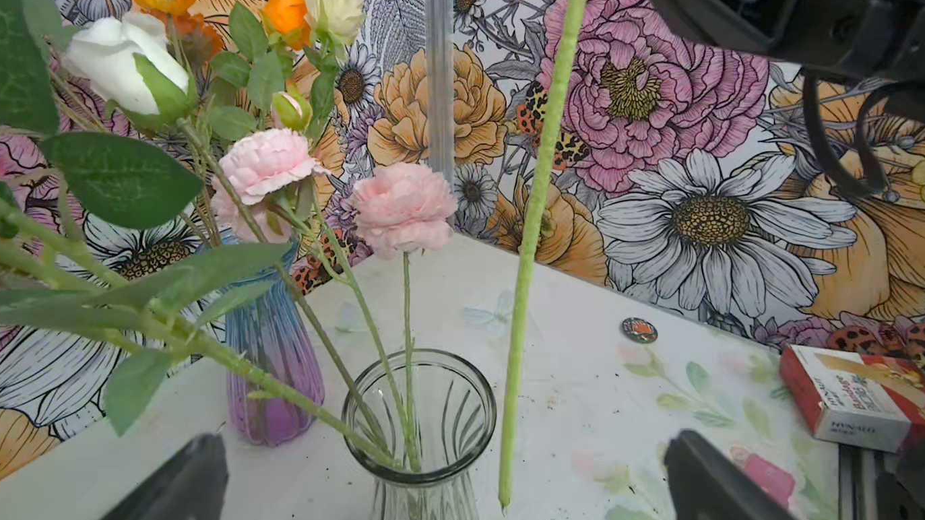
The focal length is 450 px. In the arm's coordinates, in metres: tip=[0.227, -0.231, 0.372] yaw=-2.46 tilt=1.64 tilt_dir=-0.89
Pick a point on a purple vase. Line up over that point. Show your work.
Purple vase: at (264, 325)
Where the gripper would land: below the image
Error right in the image ≈ -0.188 m
Error up in the image ≈ 0.322 m
Image right, in the arm's axes = (cos(yaw), sin(yaw)) = (cos(-2.46), sin(-2.46)) = (-0.777, -0.630)
Image up, in the arm's axes = (-sin(yaw), cos(yaw)) = (0.630, -0.777)
Move = error right × image right + error up × image up = -0.188 × (-0.777, -0.630) + 0.322 × (0.630, -0.777) = (0.349, -0.132) m
New position = tip + move = (0.227, -0.231) + (0.349, -0.132) = (0.576, -0.363) m
Length of the move = √(0.349² + (-0.132)²) = 0.373 m
Lined up already (within 0.02 m)? 0.373 ≥ 0.02, so no
